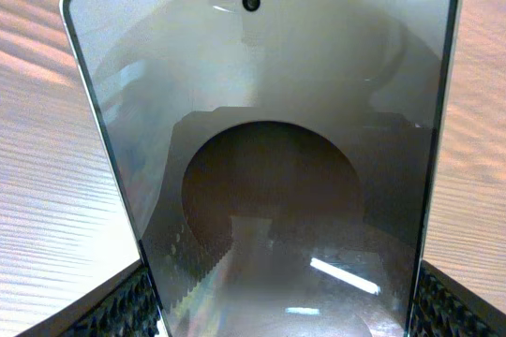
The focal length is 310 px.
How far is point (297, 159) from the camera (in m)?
0.078
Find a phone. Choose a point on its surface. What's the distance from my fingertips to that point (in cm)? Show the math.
Where the fingertips would meet: at (287, 276), depth ~ 9.5 cm
Phone: at (267, 98), depth ~ 7.3 cm
Forward = object depth - fingertip depth = 7.3 - 9.5 = -2.2 cm
Right of the fingertips ~ -0.4 cm
Down from the fingertips ~ -5.0 cm
Straight-line distance = sqrt(forward**2 + right**2 + down**2) = sqrt((-2.2)**2 + (-0.4)**2 + (-5.0)**2) = 5.5 cm
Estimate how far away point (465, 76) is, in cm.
23.8
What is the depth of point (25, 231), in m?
0.185
